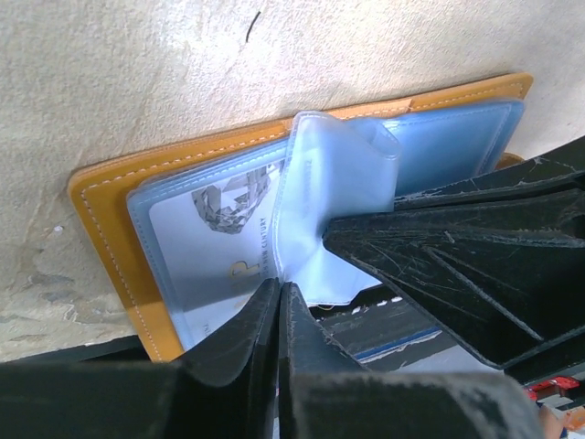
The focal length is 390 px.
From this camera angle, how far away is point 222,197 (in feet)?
0.38

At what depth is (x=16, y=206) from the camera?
0.311 ft

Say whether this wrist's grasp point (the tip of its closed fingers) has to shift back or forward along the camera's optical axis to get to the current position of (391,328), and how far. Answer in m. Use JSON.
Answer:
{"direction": "forward", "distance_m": 0.122}

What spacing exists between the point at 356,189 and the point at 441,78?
1.85 inches

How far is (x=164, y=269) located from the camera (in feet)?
0.40

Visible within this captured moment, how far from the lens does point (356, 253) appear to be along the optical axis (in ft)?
0.47

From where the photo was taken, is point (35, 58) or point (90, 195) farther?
point (90, 195)

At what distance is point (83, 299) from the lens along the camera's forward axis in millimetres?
126

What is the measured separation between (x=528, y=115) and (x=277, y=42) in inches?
5.23

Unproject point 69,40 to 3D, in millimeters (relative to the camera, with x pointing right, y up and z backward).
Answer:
(-43, 35, -77)

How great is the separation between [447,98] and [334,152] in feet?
0.15

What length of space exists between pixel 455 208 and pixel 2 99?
0.12 m

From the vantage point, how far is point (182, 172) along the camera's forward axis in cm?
10.6

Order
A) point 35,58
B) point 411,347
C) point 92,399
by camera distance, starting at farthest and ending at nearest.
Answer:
1. point 411,347
2. point 35,58
3. point 92,399

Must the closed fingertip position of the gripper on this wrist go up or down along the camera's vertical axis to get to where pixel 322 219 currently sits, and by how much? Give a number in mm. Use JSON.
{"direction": "up", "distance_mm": 26}

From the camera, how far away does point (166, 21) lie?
8.2cm

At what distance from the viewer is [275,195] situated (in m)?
0.12

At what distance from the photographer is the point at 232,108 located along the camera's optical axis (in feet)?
0.34

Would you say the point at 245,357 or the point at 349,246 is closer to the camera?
the point at 245,357

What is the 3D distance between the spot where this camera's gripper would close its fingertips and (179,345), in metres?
0.05

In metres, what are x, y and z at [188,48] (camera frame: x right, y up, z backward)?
(-0.023, 0.038, -0.088)

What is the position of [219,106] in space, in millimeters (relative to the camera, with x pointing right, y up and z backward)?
(-19, 29, -101)

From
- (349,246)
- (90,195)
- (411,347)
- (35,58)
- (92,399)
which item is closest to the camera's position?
(92,399)

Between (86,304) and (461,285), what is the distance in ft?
0.41

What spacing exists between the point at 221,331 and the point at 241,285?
0.170ft

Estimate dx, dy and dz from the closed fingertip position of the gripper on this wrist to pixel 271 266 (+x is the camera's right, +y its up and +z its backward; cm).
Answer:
(-0.3, 0.8, 0.3)

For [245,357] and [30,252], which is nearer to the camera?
[245,357]
